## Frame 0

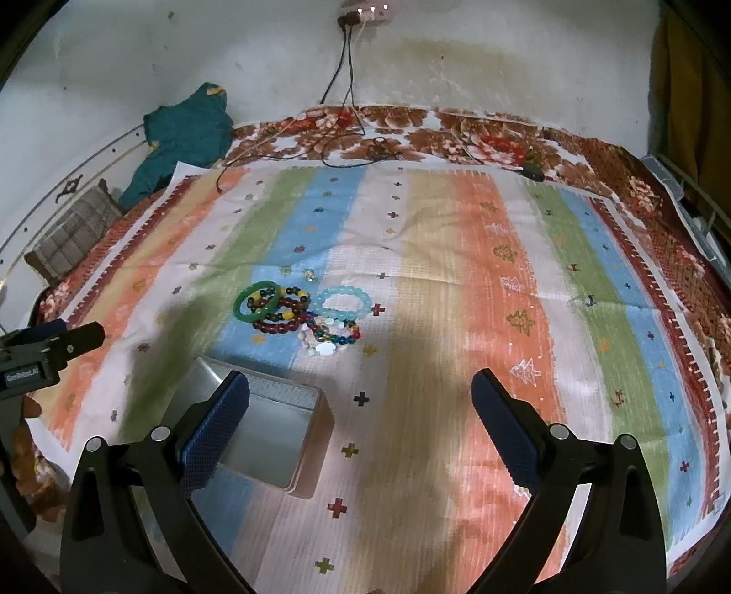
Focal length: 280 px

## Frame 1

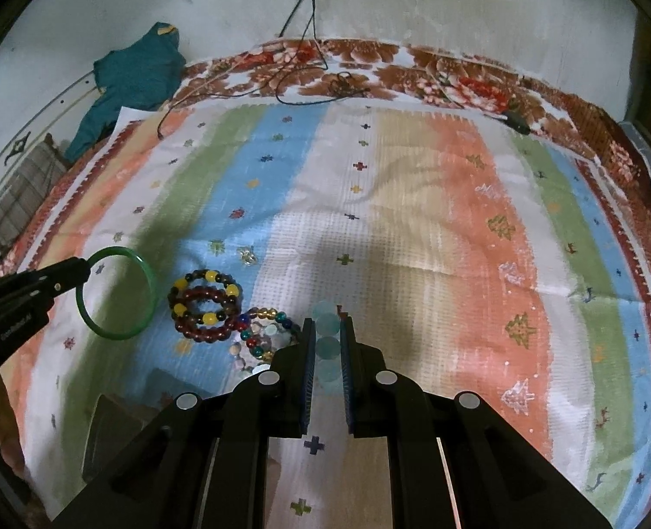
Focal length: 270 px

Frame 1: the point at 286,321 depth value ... 0.233 meters
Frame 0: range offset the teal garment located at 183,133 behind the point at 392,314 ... 0.393 meters
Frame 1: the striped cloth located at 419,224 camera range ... 0.285 meters
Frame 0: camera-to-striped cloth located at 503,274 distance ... 0.377 meters
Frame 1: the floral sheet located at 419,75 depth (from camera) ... 0.532 meters
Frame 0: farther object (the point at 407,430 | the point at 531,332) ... the point at 531,332
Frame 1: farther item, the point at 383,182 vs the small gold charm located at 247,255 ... the point at 383,182
